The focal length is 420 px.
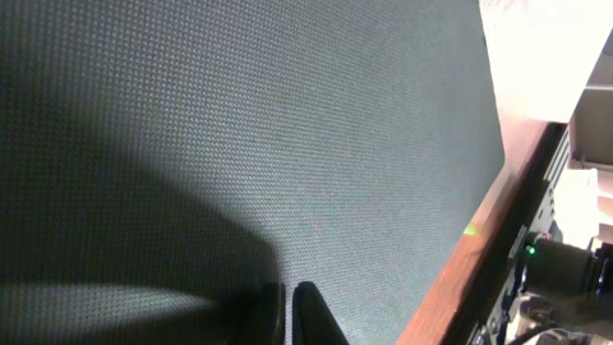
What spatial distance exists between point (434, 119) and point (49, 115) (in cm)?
10.7

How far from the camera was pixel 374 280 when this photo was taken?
0.409 feet

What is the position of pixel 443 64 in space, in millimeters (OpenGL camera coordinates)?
(42, 33, -127)

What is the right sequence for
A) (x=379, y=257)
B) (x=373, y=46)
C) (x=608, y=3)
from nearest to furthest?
(x=373, y=46)
(x=379, y=257)
(x=608, y=3)

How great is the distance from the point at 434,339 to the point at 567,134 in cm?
34.3

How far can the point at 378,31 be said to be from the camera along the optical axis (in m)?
0.10

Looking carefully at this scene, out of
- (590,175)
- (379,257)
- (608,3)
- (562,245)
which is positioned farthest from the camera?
(590,175)

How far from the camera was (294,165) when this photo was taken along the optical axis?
0.291ft

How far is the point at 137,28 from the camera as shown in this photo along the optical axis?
0.197 feet

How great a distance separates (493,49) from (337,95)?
345 millimetres

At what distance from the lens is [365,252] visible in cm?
11.7

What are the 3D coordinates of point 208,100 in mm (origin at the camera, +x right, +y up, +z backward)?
(-17, 13, -71)

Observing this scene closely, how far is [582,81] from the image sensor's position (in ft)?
2.19

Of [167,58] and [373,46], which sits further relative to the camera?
[373,46]

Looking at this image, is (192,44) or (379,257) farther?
(379,257)

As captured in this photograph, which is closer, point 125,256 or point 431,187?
point 125,256

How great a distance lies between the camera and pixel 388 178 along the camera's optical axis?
0.12 meters

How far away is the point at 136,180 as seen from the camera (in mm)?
64

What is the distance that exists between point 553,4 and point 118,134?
0.57 meters

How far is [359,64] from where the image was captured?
9.7 cm

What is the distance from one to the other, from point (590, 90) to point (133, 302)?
13.566 feet

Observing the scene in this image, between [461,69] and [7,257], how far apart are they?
0.13 m

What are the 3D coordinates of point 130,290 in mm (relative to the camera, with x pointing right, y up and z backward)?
(-29, -19, -67)
